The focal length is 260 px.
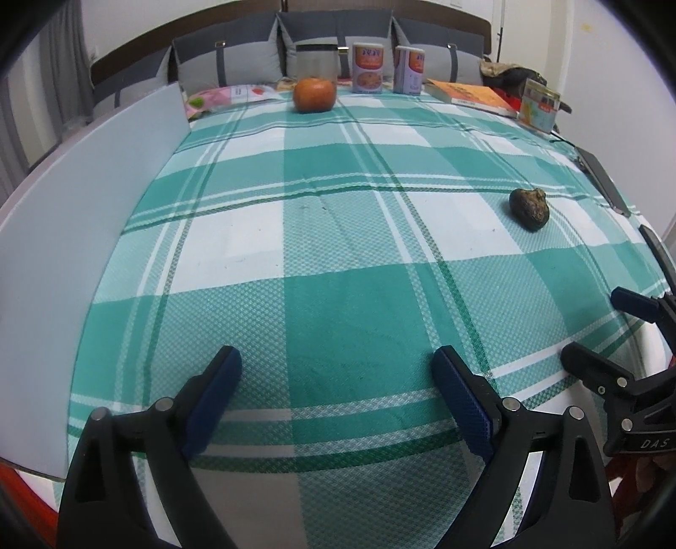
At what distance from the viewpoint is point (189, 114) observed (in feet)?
1.235

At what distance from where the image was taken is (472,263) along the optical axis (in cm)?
14.8

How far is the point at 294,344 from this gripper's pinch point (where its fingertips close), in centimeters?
2.2

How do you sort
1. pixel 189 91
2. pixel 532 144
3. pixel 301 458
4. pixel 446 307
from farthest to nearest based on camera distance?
pixel 189 91 > pixel 532 144 > pixel 446 307 > pixel 301 458

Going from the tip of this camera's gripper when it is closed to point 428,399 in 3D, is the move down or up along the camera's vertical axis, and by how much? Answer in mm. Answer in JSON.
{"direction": "down", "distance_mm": 18}

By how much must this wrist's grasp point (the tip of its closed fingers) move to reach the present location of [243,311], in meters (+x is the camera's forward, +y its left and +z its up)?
(0.000, 0.048, 0.018)

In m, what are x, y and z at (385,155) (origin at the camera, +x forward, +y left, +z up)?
(0.238, -0.052, 0.125)

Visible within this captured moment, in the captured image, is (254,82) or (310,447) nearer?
(310,447)

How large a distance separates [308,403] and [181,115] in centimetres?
43.5

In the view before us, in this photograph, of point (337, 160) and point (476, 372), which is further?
point (337, 160)

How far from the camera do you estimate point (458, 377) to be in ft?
0.278

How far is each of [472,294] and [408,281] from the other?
0.039 metres

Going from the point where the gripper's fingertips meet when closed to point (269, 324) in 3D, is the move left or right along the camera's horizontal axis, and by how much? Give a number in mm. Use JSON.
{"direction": "left", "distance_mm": 32}

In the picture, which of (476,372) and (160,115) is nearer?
(476,372)

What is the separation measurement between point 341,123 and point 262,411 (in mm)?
338

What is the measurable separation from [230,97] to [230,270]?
445mm

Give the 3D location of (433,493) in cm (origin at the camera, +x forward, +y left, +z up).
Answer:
(7.3, -4.0, -8.7)

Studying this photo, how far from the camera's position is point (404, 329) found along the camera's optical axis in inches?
4.83

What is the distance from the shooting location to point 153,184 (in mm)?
233

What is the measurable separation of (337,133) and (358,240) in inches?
7.48

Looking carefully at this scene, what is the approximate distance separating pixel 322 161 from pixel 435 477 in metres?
0.249

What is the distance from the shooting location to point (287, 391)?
10.5cm

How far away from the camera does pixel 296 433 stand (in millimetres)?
93

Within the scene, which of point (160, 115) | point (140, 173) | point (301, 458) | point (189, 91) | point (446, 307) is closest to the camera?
point (301, 458)

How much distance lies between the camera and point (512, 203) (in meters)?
0.176

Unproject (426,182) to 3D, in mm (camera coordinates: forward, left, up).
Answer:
(207, -80, 84)

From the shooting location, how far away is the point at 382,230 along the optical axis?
167 mm
